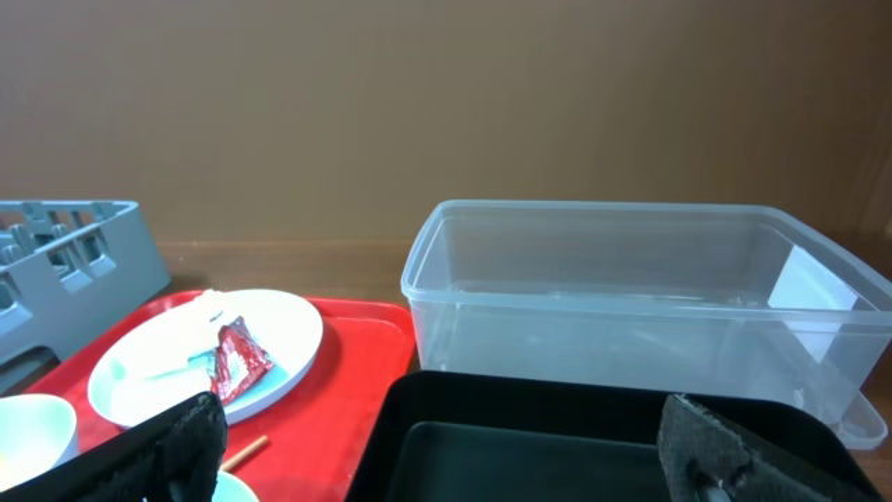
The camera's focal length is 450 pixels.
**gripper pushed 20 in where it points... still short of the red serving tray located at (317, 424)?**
nope

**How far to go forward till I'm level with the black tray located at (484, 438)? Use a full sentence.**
The forward offset of the black tray located at (484, 438) from the gripper's fingertips along the gripper's pointing direction is 6.3 in.

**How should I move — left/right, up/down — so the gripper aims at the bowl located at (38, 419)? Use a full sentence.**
The sideways and vertical offset from the gripper's axis to the bowl located at (38, 419) is 10.6 in left and 6.1 in down.

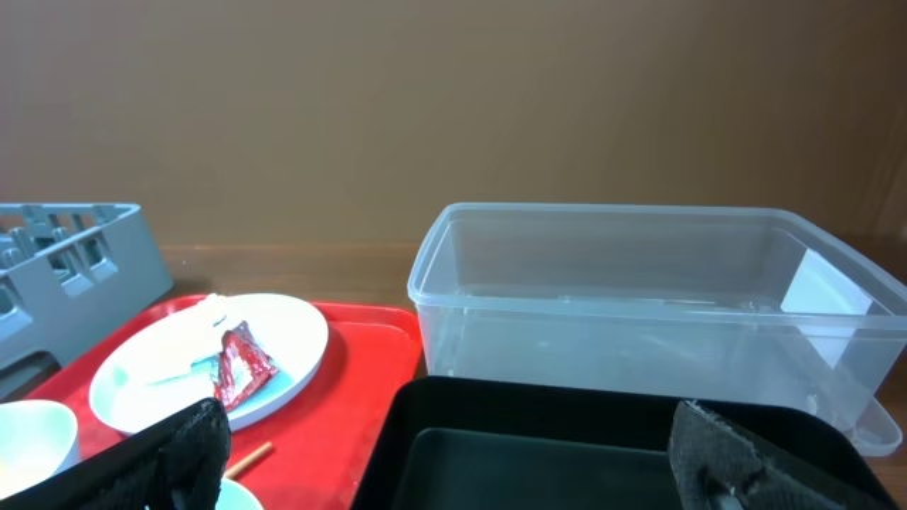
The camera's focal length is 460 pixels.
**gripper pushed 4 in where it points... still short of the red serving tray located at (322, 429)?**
yep

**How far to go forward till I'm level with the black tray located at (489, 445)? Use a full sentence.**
The forward offset of the black tray located at (489, 445) from the gripper's fingertips along the gripper's pointing direction is 6.3 in.

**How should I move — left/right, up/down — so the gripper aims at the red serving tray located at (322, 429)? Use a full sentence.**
The sideways and vertical offset from the gripper's axis to the red serving tray located at (322, 429) is 3.7 in left and 7.2 in down.

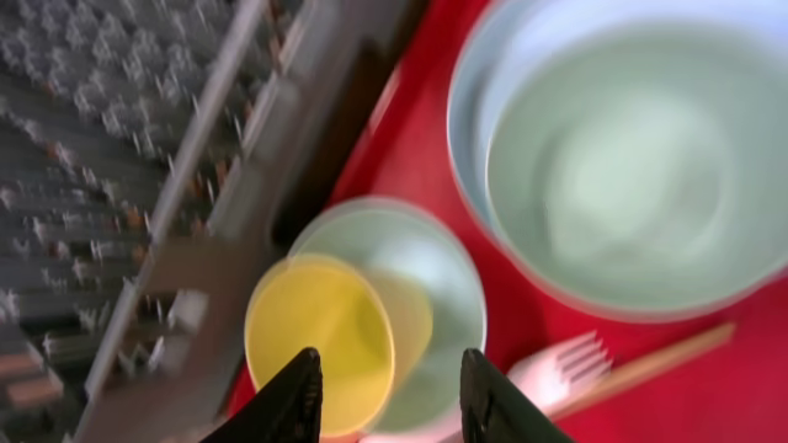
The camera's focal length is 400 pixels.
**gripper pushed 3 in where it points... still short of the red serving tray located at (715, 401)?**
nope

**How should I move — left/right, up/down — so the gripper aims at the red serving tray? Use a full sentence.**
The sideways and vertical offset from the gripper's axis to the red serving tray is 5.9 in right and 3.2 in down.

